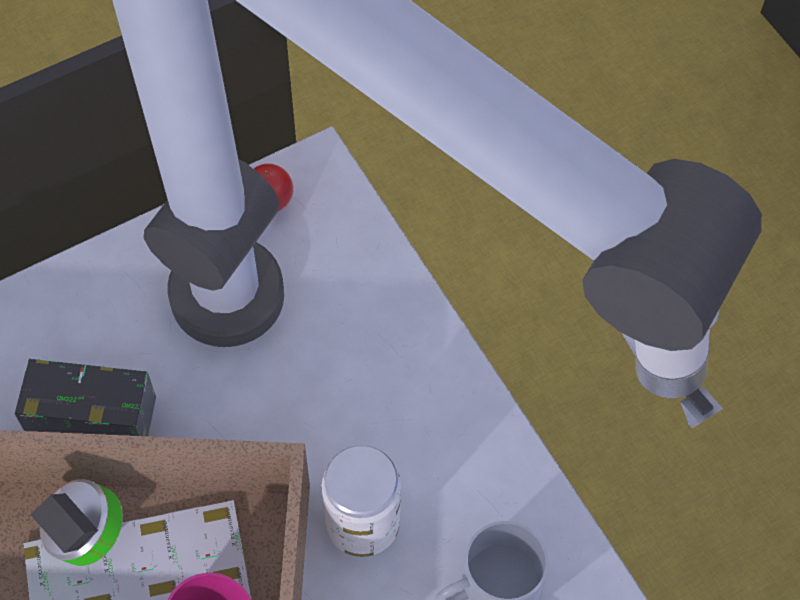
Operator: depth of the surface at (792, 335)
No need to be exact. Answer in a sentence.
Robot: Seen from the camera, the surface at (792, 335) lies at a depth of 272 cm.
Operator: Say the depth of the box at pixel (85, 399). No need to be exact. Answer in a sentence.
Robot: Relative to the camera, the box at pixel (85, 399) sits at a depth of 157 cm.
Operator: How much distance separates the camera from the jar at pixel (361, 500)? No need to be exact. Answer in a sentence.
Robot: The range from the camera to the jar at pixel (361, 500) is 145 cm.
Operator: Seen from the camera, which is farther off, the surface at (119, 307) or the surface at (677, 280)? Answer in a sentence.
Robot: When the surface at (119, 307) and the surface at (677, 280) are compared by camera distance, the farther is the surface at (119, 307).
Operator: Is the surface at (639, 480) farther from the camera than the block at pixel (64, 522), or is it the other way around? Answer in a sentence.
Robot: Between the surface at (639, 480) and the block at pixel (64, 522), the greater distance from the camera belongs to the surface at (639, 480).
